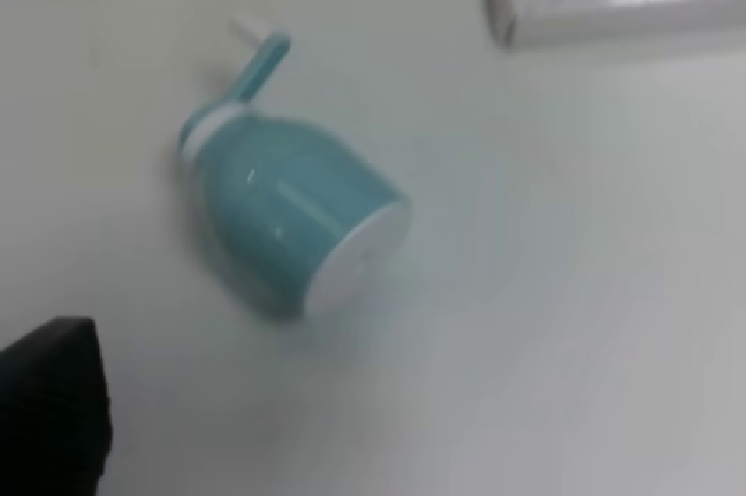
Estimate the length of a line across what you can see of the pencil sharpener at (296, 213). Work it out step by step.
Physical size ~ 9.2 cm
Endpoints: (214, 101), (356, 294)
Size in pixels = sqrt((356 - 214)**2 + (294 - 101)**2) = 240 px
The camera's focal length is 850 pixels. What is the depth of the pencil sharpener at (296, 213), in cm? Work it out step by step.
Depth = focal length * physical size / size in pixels = 850 * 9.2 / 240 = 32.6 cm
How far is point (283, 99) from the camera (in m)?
0.423
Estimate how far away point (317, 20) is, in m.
0.449
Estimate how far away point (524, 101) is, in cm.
43.2
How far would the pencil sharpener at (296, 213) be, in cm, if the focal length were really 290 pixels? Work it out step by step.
Depth = focal length * physical size / size in pixels = 290 * 9.2 / 240 = 11.1 cm
